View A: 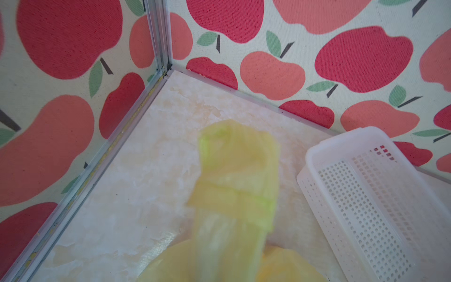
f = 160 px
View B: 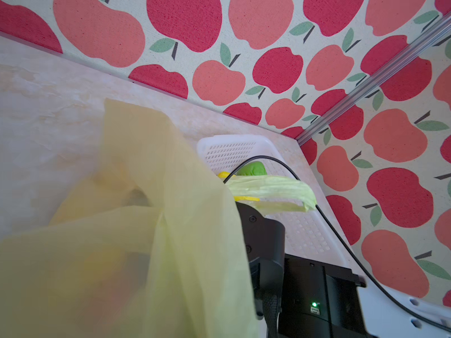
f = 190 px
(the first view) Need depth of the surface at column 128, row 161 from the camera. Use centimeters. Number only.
35.1
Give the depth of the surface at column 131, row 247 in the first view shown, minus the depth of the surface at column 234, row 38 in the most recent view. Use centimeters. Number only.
-23.2
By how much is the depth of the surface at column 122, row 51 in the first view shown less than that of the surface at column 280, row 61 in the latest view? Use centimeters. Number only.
26.0
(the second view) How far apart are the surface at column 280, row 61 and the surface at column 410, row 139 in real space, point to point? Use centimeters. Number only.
48.9
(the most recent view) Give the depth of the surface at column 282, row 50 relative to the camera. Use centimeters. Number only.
59.2
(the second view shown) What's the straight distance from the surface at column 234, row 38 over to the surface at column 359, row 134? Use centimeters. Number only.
60.1
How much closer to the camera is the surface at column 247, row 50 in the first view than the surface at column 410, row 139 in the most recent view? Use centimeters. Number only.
25.6
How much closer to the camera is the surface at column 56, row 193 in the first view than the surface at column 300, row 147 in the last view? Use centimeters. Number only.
58.4
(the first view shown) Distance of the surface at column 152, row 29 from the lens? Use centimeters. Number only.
42.3
